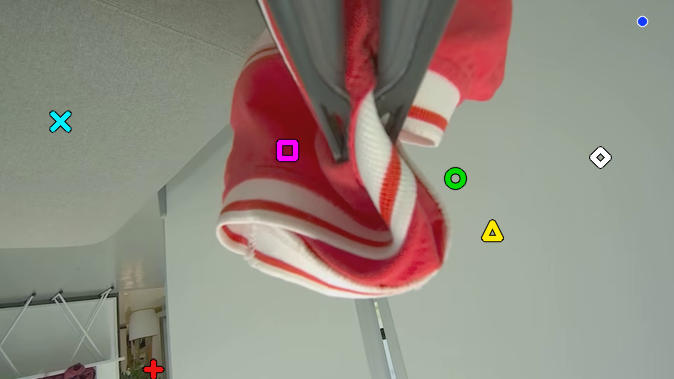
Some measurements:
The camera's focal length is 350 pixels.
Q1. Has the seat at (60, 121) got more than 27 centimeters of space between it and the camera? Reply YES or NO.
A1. YES

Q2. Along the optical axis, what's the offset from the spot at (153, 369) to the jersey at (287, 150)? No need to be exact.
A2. roughly -463 centimeters

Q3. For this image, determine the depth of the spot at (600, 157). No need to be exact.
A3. roughly 44 centimeters

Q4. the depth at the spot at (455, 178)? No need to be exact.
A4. roughly 60 centimeters

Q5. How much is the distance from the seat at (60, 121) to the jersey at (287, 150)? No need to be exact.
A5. roughly 64 centimeters

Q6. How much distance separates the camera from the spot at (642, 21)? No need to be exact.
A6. roughly 42 centimeters

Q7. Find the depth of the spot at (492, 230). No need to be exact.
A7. roughly 55 centimeters

